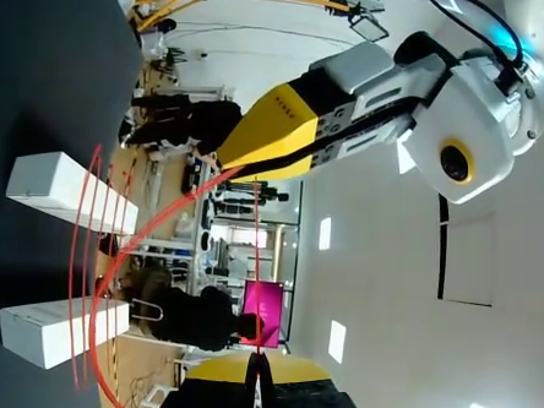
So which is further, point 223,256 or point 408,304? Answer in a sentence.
Between point 223,256 and point 408,304, the object deeper in the scene is point 223,256.

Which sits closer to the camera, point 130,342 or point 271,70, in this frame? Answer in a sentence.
Of the two, point 130,342 and point 271,70, the one nearest the camera is point 130,342.

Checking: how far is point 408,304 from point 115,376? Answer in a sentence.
A straight line from point 408,304 to point 115,376 would be 2.83 metres long.

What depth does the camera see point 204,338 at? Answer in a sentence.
Point 204,338 has a depth from the camera of 1.46 metres.

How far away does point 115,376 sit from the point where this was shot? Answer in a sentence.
The image puts point 115,376 at a depth of 1.64 metres.

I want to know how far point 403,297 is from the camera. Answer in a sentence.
Looking through the camera, point 403,297 is about 2.14 metres away.

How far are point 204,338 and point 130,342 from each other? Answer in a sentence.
The vector from point 204,338 to point 130,342 has a length of 1.27 metres.

